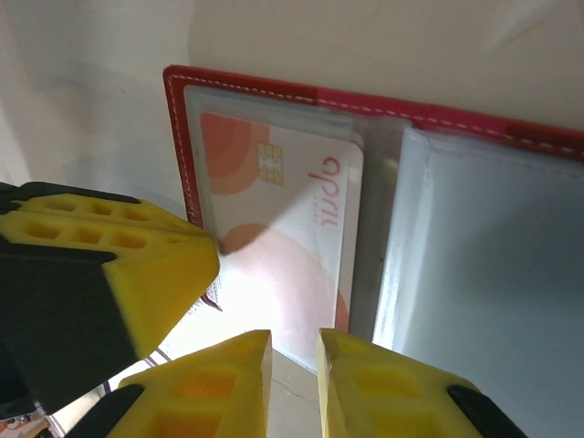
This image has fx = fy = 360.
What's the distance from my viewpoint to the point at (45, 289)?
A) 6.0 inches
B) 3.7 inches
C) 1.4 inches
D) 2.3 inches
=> B
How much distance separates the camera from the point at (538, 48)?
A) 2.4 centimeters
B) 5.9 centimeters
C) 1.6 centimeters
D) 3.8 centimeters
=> B
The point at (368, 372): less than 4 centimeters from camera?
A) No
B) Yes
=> A
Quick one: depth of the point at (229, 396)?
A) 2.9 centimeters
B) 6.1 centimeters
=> B
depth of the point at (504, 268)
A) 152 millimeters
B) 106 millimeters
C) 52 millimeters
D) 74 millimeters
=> D
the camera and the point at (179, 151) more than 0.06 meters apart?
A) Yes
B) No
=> A
